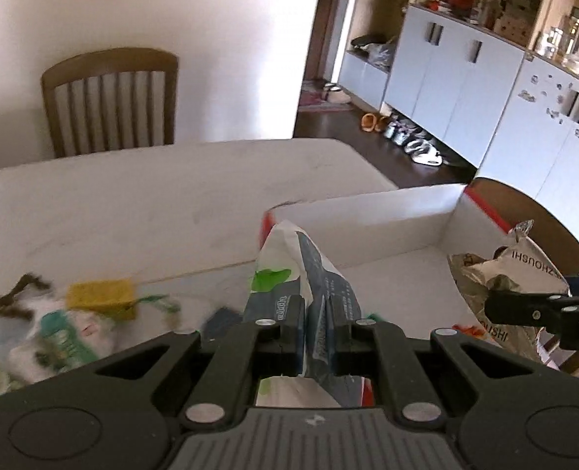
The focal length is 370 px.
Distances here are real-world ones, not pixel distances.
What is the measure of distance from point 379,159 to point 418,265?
1985 mm

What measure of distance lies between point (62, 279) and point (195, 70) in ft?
3.386

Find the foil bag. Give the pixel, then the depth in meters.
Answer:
(505,272), 0.193 meters

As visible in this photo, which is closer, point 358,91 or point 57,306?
point 57,306

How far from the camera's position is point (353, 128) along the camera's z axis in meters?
2.643

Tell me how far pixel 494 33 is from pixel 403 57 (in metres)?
0.767

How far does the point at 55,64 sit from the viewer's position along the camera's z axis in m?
0.929

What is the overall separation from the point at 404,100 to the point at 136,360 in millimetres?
2716

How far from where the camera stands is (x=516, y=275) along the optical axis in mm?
191

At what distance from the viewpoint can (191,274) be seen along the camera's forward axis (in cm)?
41.7

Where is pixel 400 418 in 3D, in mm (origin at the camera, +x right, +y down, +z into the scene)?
(19, 33, 57)

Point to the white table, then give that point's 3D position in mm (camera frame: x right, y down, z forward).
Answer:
(121, 203), at (-241, -42, 488)

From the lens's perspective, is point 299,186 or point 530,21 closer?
point 299,186

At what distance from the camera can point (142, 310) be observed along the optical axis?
36.9 centimetres

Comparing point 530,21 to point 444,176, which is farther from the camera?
point 444,176

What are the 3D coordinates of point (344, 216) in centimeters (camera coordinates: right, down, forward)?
(5.9, -2.0, 39.7)

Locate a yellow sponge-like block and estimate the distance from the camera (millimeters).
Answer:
(104, 295), 337 millimeters

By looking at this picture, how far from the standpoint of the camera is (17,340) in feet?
0.992

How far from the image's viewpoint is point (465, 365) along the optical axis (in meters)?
0.073

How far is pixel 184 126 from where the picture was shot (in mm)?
1314
